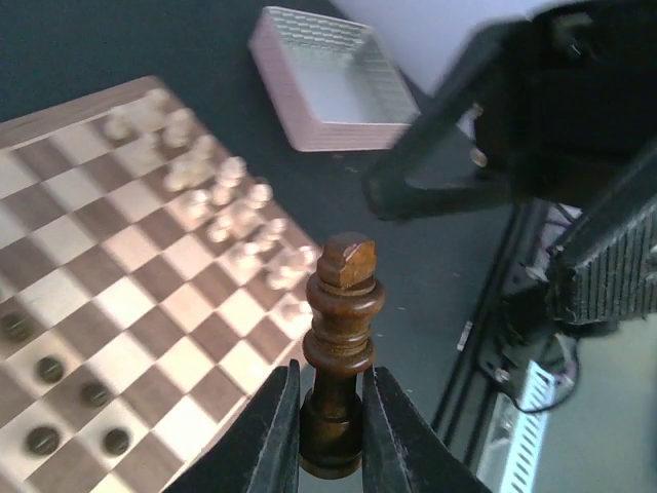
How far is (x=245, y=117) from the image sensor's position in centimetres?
44.4

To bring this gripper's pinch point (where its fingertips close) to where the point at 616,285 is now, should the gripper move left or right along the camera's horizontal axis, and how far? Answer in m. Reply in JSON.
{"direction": "right", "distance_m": 0.053}

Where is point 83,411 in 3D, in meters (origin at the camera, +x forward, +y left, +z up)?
(0.245, 0.152, -0.100)

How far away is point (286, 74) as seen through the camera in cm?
44.5

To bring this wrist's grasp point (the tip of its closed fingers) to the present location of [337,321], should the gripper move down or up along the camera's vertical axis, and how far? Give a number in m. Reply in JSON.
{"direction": "up", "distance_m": 0.019}

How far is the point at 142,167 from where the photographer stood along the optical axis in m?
0.332

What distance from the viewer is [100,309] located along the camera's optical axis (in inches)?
10.73

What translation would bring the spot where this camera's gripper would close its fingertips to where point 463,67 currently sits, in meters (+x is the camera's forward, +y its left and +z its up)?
(0.033, -0.042, 0.091)

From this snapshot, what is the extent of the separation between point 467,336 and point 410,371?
0.336 feet

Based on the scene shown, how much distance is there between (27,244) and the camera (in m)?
0.267

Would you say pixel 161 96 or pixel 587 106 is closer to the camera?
pixel 587 106

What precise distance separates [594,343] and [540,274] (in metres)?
0.136

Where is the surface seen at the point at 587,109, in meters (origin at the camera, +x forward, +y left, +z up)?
(0.134, -0.086, 0.047)

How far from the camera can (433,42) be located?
651 mm

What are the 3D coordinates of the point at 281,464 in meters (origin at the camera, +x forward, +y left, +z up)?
(0.053, 0.007, -0.029)

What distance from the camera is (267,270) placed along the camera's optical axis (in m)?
0.349

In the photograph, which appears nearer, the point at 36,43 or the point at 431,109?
the point at 431,109

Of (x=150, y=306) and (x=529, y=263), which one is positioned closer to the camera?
(x=150, y=306)

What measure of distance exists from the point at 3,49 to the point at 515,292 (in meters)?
0.603

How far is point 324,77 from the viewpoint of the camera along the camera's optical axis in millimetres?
546

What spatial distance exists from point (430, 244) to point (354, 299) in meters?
0.442

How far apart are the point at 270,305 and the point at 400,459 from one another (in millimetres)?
288

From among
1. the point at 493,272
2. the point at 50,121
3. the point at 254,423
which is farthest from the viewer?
the point at 493,272

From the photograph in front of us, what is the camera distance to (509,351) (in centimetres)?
47.5

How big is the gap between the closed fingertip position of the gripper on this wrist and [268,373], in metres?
0.227

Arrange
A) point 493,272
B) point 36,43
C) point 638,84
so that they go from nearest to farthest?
point 638,84 → point 36,43 → point 493,272

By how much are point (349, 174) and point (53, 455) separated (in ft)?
1.232
